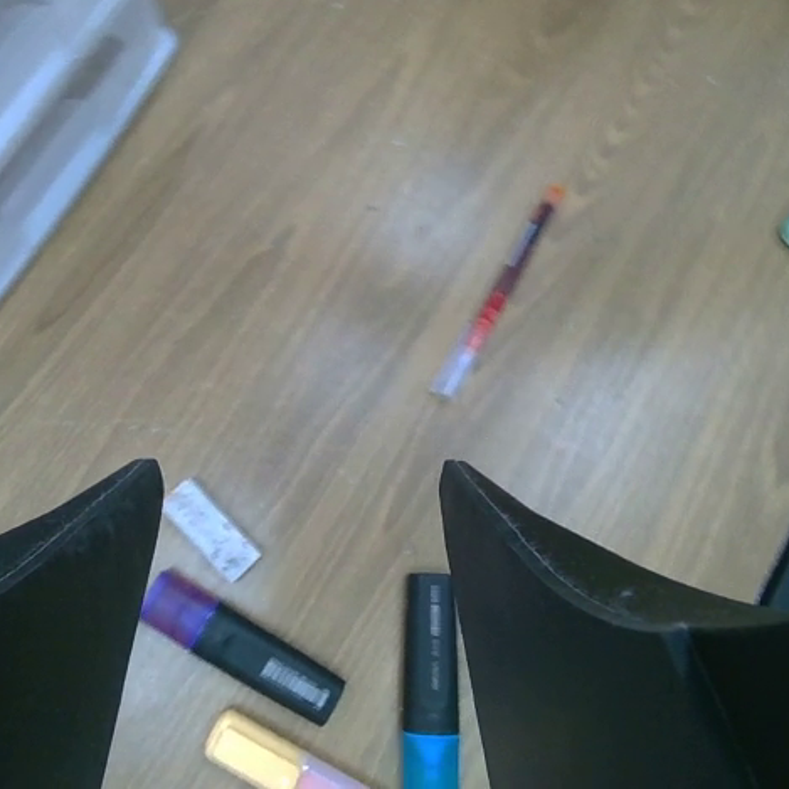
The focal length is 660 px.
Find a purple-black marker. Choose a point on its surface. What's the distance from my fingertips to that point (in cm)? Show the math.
Where the fingertips would meet: pixel (299, 476), depth ≈ 14.9 cm
Purple-black marker: pixel (182, 611), depth ≈ 31.4 cm
Forward = object depth − fingertip depth = 31.4 − 14.9 = 16.5 cm
Right of the fingertips ≈ -6.3 cm
Down from the fingertips ≈ 8.6 cm
Straight-line distance = √(forward² + right² + down²) = √(16.5² + (-6.3)² + 8.6²) = 19.6 cm
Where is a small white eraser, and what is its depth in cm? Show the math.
Position in the image: (190, 510)
Edge pixels: (173, 491), (248, 569)
Size in the image = √((248 − 173)² + (569 − 491)²) = 108 px
Physical size ≈ 5.4 cm
Depth = focal length × physical size ÷ size in the image = 660 × 5.4 ÷ 108 = 33.0 cm
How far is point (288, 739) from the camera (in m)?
0.32
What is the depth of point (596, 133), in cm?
39.4
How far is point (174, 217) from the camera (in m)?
0.38
